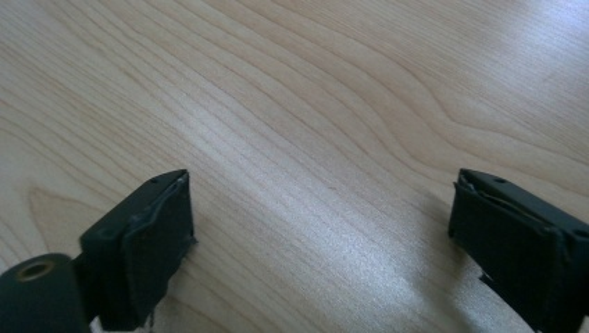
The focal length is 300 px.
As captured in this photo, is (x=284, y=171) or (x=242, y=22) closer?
(x=284, y=171)

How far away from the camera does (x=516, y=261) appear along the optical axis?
0.065 metres

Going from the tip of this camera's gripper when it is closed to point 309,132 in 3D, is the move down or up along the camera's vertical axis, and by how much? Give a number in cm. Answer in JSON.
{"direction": "up", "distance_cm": 2.0}

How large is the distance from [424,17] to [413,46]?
0.070ft

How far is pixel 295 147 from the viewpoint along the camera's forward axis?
115 mm

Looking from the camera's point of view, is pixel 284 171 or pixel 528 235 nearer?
pixel 528 235

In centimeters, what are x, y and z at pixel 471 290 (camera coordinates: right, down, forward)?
(5.5, 3.9, 9.3)

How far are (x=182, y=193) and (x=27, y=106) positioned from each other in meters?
0.099

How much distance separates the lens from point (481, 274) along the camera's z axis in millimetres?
94

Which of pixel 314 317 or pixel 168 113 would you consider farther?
pixel 168 113

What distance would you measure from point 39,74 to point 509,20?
21.9 cm

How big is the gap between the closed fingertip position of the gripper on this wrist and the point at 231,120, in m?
0.043

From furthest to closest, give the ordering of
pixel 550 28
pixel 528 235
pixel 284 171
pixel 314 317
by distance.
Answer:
pixel 550 28, pixel 284 171, pixel 314 317, pixel 528 235

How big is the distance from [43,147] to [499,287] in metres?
0.157

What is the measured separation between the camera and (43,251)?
0.327ft

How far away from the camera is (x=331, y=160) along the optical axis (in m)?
0.113

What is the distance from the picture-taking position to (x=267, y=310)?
91 mm

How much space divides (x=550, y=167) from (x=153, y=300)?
0.137 m

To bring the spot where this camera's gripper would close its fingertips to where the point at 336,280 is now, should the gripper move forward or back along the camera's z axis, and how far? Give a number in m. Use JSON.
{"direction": "back", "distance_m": 0.018}

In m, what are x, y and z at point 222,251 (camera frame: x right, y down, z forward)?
(-0.023, 0.028, 0.099)

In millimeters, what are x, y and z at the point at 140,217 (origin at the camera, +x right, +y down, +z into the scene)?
(-32, 11, 63)

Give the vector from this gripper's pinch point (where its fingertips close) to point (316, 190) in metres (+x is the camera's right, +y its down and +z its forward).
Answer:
(-0.001, 0.002, -0.005)

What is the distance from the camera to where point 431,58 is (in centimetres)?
13.4

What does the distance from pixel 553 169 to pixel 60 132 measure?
0.621 ft

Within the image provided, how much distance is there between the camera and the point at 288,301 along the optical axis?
0.092m

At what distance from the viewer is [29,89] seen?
0.129 meters

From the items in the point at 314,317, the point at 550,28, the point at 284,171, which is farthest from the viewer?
the point at 550,28
